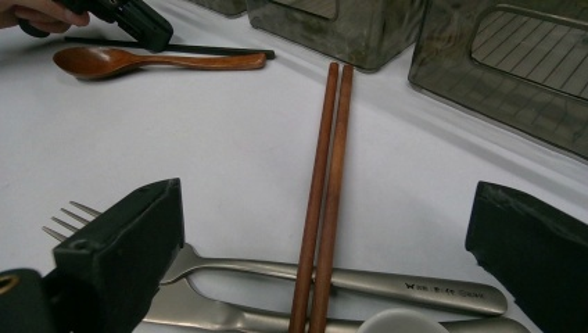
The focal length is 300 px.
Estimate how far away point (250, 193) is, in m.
0.165
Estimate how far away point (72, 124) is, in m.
0.223
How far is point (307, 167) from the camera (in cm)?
17.3
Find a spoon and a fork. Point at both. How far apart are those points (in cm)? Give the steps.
Spoon: pixel (90, 63), depth ≈ 25.3 cm
Fork: pixel (462, 296), depth ≈ 11.8 cm
Gap across the image ≈ 27.6 cm
Depth gap = 25.3 − 11.8 = 13.5 cm
Straight-line distance = √(gap across the image² + depth gap²) = √(27.6² + 13.5²) = 30.7 cm
